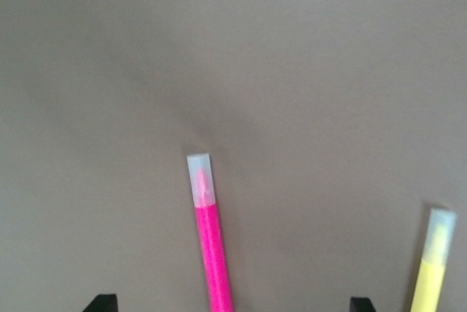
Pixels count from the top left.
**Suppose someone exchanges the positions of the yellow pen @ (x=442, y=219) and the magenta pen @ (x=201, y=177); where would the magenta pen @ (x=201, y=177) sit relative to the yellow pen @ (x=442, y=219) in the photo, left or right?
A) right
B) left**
A) right

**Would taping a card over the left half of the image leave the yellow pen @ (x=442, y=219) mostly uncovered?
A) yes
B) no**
A) yes

